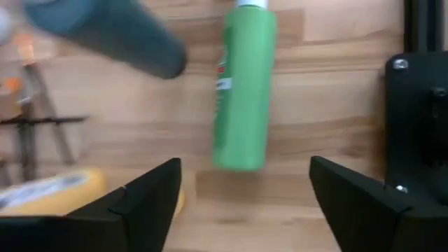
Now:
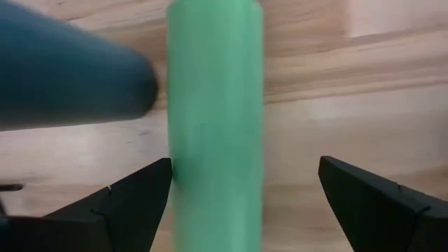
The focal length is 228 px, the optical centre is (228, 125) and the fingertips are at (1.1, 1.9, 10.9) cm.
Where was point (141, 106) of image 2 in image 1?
[176, 69]
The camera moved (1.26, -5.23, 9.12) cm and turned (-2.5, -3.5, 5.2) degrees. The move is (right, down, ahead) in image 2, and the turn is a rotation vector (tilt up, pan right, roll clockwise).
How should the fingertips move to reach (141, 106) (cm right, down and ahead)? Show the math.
Same point in image 1: (176, 69)
Lens distortion: small
With the camera's turn undone = (176, 69) rotated by (2.5, 3.5, -5.2) degrees = (185, 63)
Parallax in x = 185 - 141 = 44 px
Pixels from centre = 185 - 228 = -43 px
Depth = (focal length · move right - pixels from centre · move ahead) / parallax = (228 · 1.26 - (-43) · 9.12) / 44 = (287.28 - (-392.16)) / 44 = 679.44 / 44 = 15.4 cm
Right of the camera = (x - centre x) · depth / focal length = (141 - 228) · 15.4 / 228 = -5.9 cm
Down from the camera = (y - centre y) · depth / focal length = (106 - 125) · 15.4 / 228 = -1.3 cm
Offset = (right, down, depth) - fingertips = (-5.9, -1.3, 15.4) - (1.1, 1.9, 10.9) = (-7.0, -3.2, 4.5) cm
Between the fingers? no
